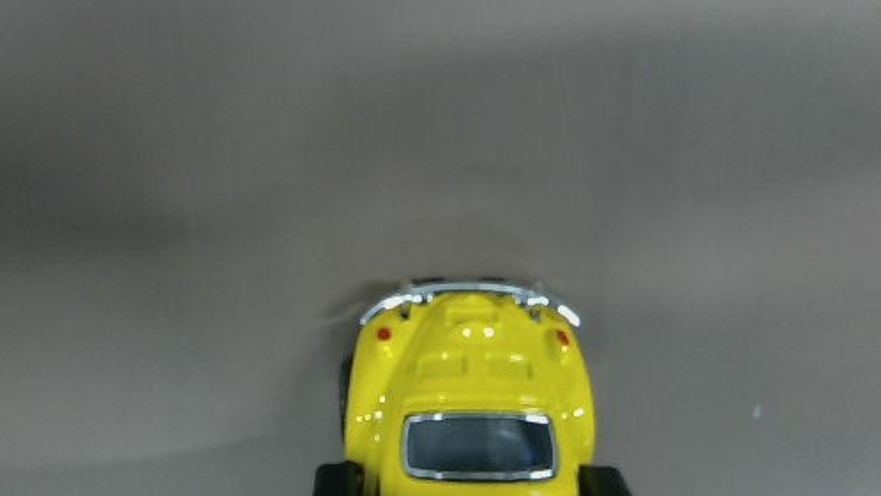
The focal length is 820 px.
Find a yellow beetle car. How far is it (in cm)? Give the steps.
Location: (466, 475)
Endpoints: (352, 460), (588, 460)
Size in the image = 588 - 352 = 236 px
Actual size: about 4.1 cm
Distance from the camera = focal length * actual size / size in the image = 820 * 4.1 / 236 = 14.2 cm
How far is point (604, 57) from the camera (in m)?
0.15
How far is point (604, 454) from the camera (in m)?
0.18
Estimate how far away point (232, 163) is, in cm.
15.3
